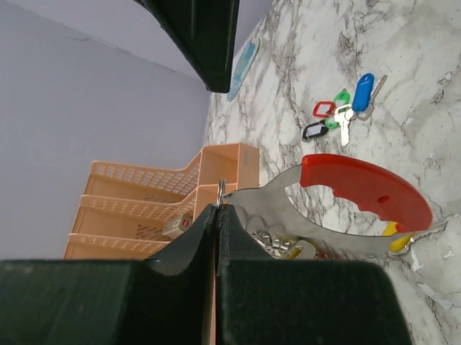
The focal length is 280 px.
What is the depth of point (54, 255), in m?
0.580
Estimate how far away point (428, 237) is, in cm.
22.5
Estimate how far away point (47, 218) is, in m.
0.597
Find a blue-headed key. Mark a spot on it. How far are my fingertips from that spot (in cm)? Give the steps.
Where the fingertips would meet: at (219, 211), depth ≈ 14.9 cm
Blue-headed key: at (365, 83), depth ≈ 32.5 cm
Forward = object depth − fingertip depth = 32.5 − 14.9 = 17.6 cm
Right of the fingertips ≈ 16.1 cm
Down from the fingertips ≈ -12.7 cm
Total distance = √(forward² + right² + down²) = √(17.6² + 16.1² + (-12.7)²) = 27.0 cm
